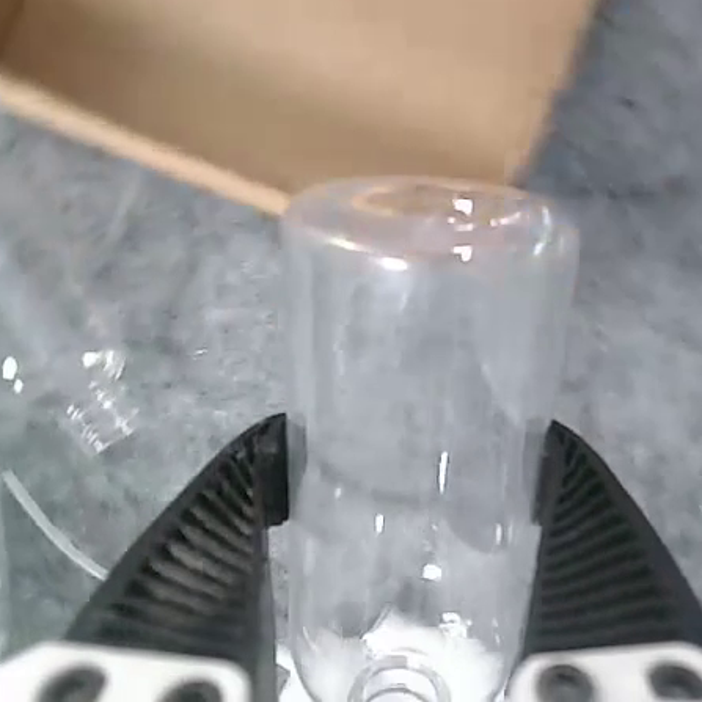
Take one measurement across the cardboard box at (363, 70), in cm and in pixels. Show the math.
Physical size ≈ 17.4 cm
Endpoints: (0, 70), (569, 70)
Size in pixels = 569 − 0 = 569 px
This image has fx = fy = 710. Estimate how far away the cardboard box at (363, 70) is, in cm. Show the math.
Depth = focal length × physical size ÷ size in pixels = 710 × 17.4 ÷ 569 = 21.7 cm
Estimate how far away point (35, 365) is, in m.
0.228
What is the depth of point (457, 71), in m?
0.208
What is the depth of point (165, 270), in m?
0.222
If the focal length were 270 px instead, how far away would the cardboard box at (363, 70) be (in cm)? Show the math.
Depth = focal length × physical size ÷ size in pixels = 270 × 17.4 ÷ 569 = 8.3 cm
